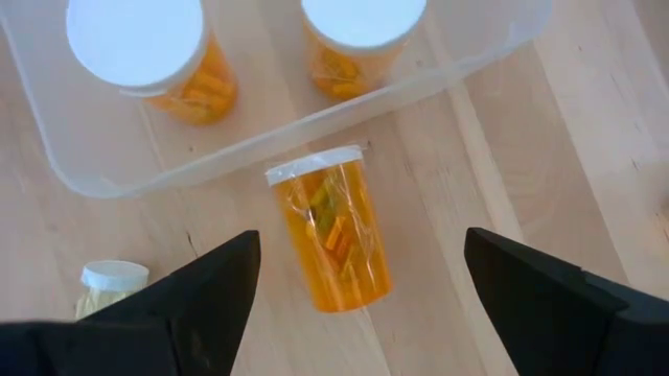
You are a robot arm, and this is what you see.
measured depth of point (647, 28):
19.1 centimeters
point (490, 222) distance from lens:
17.9 centimeters
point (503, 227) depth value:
17.9 centimeters
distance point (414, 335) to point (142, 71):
16.6 centimeters
